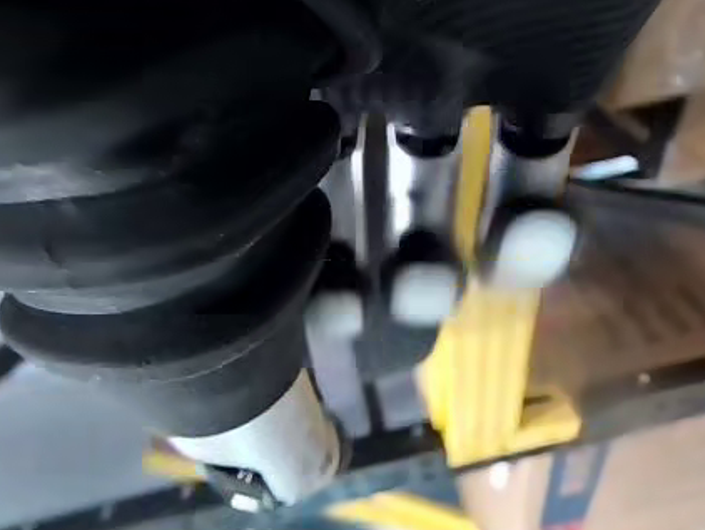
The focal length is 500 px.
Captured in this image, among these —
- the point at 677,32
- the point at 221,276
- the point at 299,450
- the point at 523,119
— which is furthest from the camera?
the point at 677,32

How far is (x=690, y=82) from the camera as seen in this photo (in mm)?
410

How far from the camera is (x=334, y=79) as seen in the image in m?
0.073

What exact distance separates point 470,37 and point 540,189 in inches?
2.00

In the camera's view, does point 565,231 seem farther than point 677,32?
No

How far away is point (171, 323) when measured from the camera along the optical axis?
0.074 meters

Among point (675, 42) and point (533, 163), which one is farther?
point (675, 42)

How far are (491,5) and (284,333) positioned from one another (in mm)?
59

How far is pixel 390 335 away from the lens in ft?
0.445

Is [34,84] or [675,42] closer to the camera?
[34,84]

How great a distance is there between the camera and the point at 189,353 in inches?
3.00

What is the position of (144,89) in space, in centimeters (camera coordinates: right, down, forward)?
(-2.0, -1.7, 5.1)

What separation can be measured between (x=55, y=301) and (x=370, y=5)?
59 mm

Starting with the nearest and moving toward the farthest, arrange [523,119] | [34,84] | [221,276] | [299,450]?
[34,84] → [221,276] → [523,119] → [299,450]

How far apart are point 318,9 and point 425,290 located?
0.079m

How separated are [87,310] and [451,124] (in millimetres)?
74

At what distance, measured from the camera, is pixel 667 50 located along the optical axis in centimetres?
38.3

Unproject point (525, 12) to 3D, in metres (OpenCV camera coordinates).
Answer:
(0.024, -0.035, 0.075)

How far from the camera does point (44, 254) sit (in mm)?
57

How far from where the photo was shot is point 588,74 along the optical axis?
0.092 metres

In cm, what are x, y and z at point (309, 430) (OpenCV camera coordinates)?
(-1.4, 5.6, 16.8)

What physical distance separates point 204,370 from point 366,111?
0.054 metres

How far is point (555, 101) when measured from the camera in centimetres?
9.7
